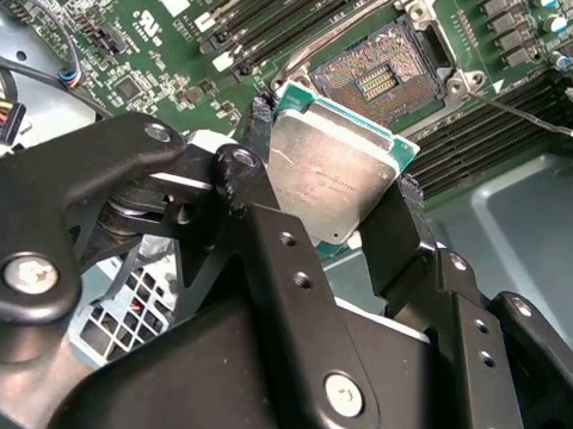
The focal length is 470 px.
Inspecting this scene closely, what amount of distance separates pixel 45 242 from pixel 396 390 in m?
0.059

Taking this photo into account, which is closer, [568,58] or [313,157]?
[313,157]

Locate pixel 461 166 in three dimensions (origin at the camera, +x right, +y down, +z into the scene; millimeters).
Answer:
(105, -29, 281)

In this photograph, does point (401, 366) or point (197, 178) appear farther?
point (197, 178)

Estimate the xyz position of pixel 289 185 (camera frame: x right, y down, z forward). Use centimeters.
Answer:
(0.1, -0.9, 14.9)

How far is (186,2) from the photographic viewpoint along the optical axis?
24.0cm

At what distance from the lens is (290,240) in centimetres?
9.1

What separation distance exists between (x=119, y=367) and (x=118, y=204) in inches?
2.04

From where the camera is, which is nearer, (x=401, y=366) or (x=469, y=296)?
(x=401, y=366)

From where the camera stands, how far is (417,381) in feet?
0.271

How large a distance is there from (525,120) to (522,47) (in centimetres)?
4.3

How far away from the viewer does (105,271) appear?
0.767ft

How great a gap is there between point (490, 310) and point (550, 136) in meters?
0.204

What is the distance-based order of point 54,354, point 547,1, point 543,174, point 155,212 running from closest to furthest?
point 54,354, point 155,212, point 547,1, point 543,174

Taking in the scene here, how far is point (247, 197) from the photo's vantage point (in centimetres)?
10.3

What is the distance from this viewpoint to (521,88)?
0.255m

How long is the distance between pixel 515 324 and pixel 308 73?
0.185m

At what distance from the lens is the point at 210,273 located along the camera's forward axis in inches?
3.94

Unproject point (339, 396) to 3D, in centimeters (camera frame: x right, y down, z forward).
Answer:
(0.7, 2.4, 6.4)

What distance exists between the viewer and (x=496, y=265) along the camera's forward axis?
0.238 m

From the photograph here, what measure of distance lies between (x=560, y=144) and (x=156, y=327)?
0.282 m

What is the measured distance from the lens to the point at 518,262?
234mm

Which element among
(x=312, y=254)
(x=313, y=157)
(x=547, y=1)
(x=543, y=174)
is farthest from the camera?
(x=543, y=174)
